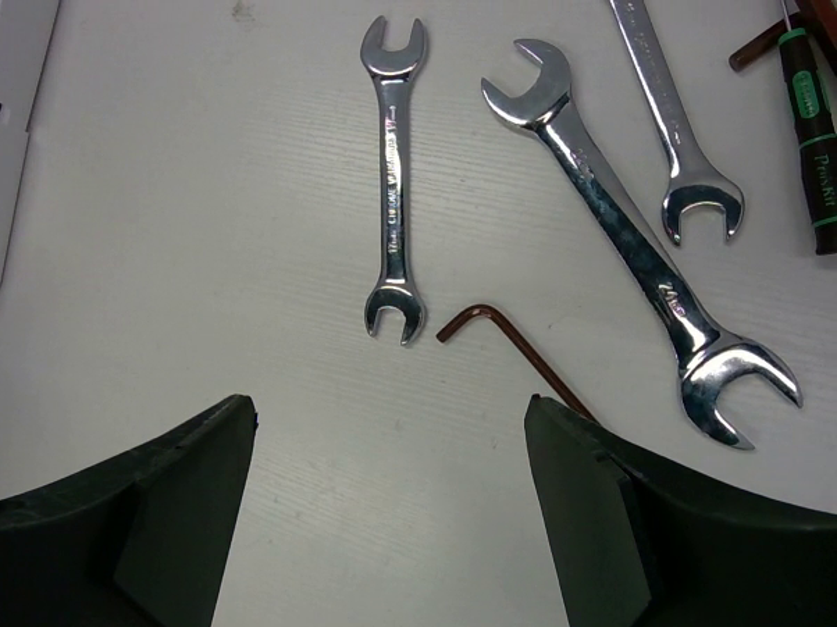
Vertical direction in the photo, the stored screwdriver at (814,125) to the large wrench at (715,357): down.
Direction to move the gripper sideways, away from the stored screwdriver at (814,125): left.
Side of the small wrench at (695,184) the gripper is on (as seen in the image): left
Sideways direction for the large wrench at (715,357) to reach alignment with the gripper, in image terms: left.
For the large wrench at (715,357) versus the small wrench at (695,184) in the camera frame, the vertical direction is down.
